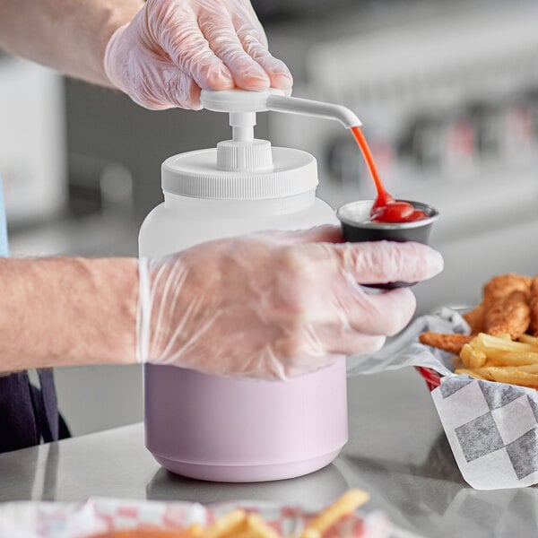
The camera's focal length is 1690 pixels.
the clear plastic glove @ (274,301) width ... 10.0 cm
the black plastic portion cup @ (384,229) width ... 6.3 cm
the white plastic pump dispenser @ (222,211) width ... 16.8 cm
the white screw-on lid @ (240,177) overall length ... 11.0 cm
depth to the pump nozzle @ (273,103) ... 124.2 cm
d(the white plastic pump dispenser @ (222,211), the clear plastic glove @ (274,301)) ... 9.8 cm
